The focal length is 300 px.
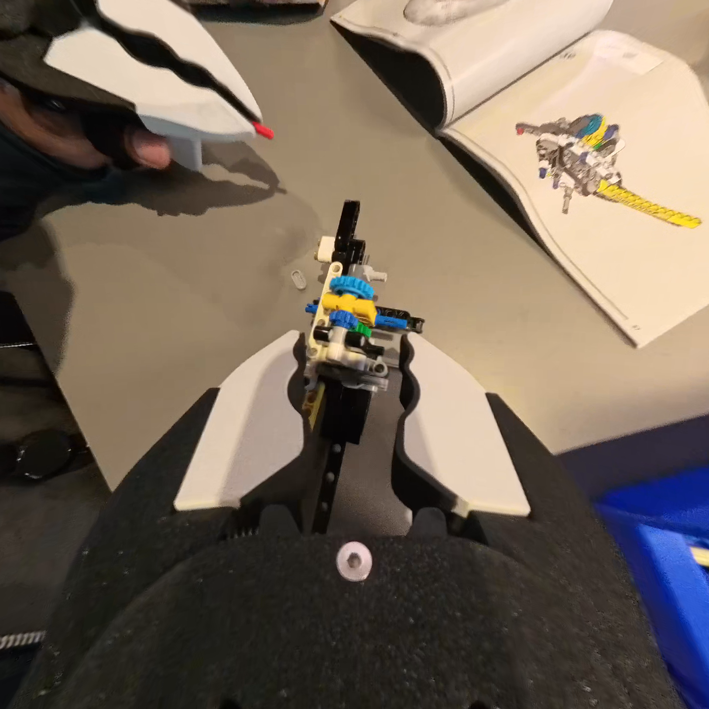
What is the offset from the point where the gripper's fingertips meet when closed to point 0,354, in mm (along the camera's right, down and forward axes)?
(-254, 9, 69)

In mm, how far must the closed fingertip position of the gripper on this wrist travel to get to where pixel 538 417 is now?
119

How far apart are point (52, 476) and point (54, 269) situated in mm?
167

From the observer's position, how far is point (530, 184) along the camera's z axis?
0.599 ft

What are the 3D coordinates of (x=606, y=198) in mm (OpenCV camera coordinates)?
(157, -97, 185)

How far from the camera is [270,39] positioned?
0.261m

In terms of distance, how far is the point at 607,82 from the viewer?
18.7cm

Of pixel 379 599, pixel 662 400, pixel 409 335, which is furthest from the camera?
pixel 662 400

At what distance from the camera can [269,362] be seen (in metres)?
0.105

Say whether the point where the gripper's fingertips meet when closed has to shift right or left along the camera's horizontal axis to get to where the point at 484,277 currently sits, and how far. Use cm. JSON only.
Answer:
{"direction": "right", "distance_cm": 8.5}

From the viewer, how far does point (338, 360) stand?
14.2 cm

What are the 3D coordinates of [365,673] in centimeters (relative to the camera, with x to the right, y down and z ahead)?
(0.1, 4.2, 3.9)

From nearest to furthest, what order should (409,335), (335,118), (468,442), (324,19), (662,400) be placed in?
(468,442)
(409,335)
(662,400)
(335,118)
(324,19)

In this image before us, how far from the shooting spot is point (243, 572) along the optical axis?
0.157 feet

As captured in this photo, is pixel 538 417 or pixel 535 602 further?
pixel 538 417

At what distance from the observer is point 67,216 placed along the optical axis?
25.4 centimetres

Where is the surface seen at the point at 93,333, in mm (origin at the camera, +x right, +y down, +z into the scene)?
(-197, -16, 225)

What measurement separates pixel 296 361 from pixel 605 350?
18.0cm

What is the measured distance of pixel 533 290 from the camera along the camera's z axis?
0.611ft

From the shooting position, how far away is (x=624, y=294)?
17.6cm

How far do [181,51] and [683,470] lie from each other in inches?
13.38

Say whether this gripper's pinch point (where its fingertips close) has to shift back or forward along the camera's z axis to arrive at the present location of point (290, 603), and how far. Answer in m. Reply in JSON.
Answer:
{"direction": "back", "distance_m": 0.099}

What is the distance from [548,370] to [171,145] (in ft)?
0.881

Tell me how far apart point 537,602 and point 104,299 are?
0.300m

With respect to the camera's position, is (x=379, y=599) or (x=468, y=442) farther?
(x=468, y=442)

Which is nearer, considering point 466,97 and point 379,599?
point 379,599

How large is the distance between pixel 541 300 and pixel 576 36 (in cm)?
18.5
